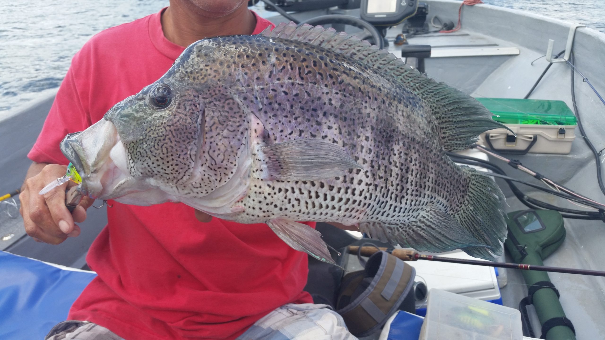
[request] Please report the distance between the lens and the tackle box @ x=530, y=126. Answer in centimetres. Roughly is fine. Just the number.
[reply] 137
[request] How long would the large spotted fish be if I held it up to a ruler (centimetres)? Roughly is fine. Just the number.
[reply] 54
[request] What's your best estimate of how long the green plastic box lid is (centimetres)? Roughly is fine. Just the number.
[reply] 27
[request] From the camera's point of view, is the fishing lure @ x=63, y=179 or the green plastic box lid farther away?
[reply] green plastic box lid
